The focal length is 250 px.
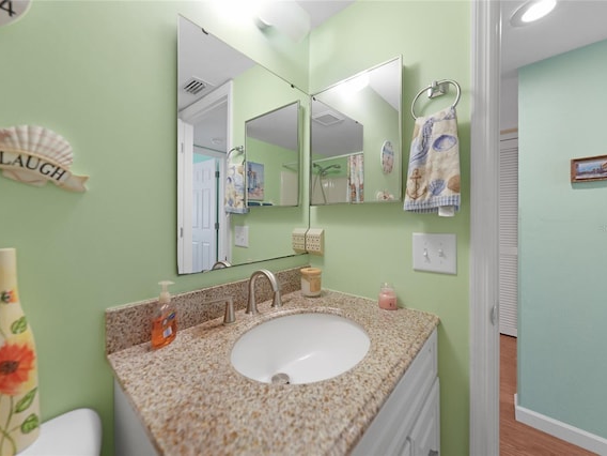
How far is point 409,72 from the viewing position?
0.96m

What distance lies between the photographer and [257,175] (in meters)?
1.05

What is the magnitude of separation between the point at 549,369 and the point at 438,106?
1772 mm

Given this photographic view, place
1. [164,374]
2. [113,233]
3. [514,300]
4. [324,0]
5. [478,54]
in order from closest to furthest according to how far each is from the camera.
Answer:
[164,374] < [113,233] < [478,54] < [324,0] < [514,300]

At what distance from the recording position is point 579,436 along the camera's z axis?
4.78 ft

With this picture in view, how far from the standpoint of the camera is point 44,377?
510 millimetres

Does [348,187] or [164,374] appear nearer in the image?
[164,374]

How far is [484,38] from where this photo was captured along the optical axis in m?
0.82

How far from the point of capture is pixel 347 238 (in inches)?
44.3

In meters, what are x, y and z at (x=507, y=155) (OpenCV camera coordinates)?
(2.22, -0.79, 2.78)

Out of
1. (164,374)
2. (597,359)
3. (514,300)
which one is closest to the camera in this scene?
(164,374)

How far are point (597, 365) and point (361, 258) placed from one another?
1556 millimetres

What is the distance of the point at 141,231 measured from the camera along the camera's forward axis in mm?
665

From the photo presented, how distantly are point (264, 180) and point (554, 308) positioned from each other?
1.90 m

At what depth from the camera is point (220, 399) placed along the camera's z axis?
0.44 m

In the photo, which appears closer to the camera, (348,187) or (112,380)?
(112,380)

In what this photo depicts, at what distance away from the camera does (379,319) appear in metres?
0.85

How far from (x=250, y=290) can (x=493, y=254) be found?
2.75 ft

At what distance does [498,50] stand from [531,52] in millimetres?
1108

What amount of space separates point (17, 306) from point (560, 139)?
2459mm

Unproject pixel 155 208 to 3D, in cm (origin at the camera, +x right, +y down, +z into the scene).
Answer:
(-43, -6, 69)

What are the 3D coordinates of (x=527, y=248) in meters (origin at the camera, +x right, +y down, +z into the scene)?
(1.46, 0.14, 1.67)

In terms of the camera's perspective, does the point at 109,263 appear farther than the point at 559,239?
No
